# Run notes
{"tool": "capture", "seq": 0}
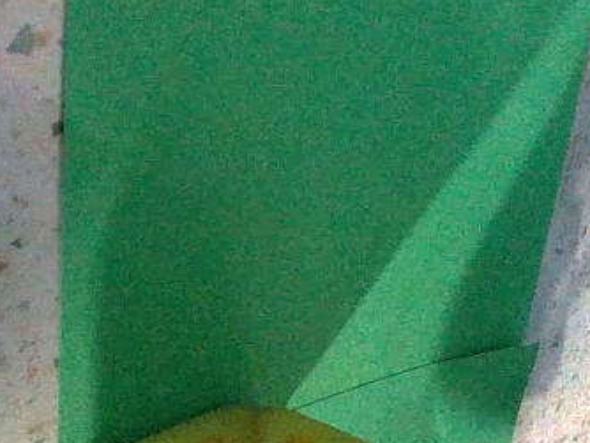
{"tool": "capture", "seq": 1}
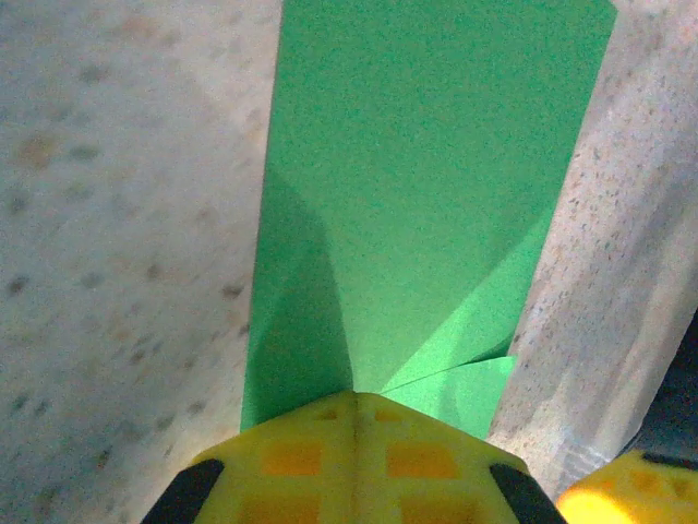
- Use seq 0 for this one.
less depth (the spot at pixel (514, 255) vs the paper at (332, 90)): paper at (332, 90)
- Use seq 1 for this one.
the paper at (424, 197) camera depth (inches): 3.4
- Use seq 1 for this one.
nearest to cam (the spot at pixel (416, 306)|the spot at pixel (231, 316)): spot at pixel (231, 316)
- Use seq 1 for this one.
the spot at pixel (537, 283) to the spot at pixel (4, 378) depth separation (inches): 3.8
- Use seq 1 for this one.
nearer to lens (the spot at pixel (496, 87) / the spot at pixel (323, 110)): spot at pixel (323, 110)
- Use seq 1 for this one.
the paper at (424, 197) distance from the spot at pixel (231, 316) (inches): 1.8
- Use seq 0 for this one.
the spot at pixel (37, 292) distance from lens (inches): 2.6
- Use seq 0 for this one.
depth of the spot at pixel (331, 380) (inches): 4.2
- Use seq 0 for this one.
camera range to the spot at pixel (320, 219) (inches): 3.7
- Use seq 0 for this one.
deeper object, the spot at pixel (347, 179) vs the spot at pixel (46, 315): spot at pixel (347, 179)
